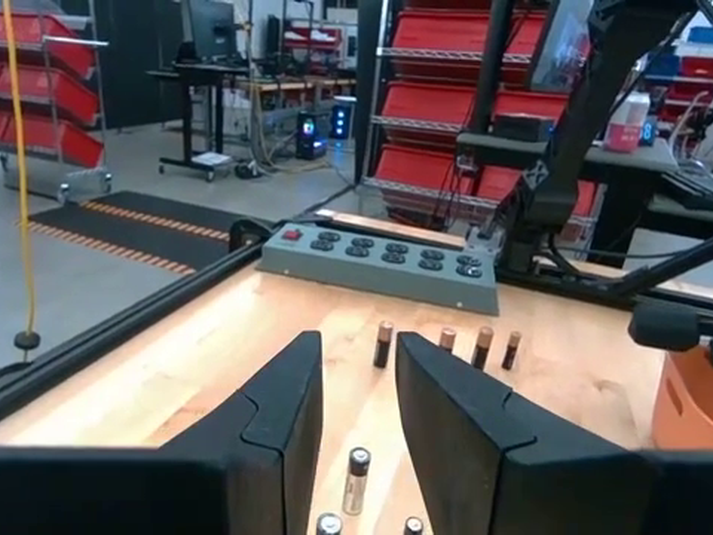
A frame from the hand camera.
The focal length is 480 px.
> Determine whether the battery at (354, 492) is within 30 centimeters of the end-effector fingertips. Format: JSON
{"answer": true}
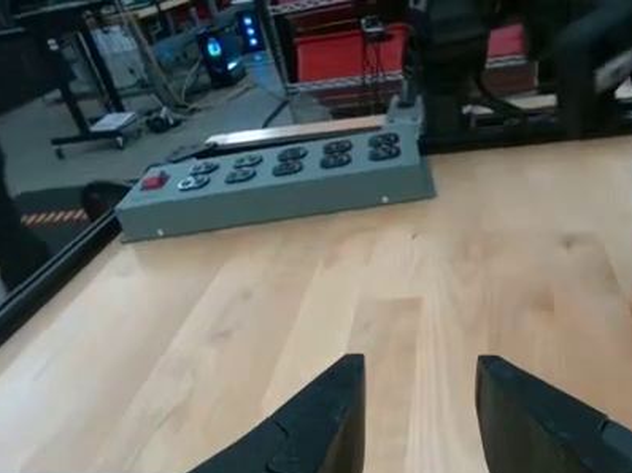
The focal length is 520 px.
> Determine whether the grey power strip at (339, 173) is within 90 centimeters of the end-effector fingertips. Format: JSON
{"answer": true}
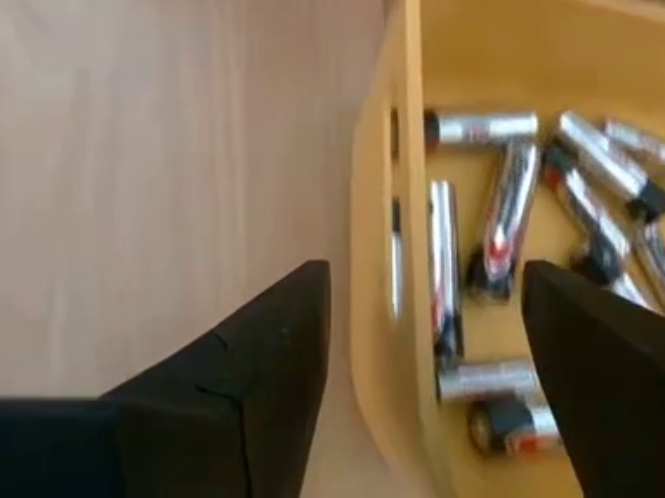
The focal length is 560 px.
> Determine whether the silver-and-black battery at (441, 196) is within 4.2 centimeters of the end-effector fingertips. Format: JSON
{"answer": false}
